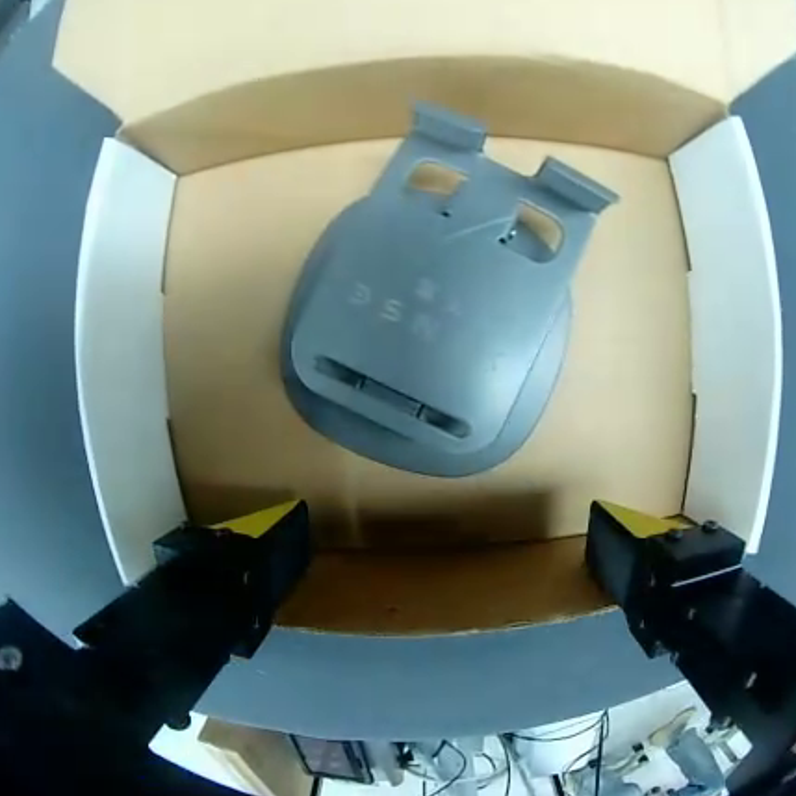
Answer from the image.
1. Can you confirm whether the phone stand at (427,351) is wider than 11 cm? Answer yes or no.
No
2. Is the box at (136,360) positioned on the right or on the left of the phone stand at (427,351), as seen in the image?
Left
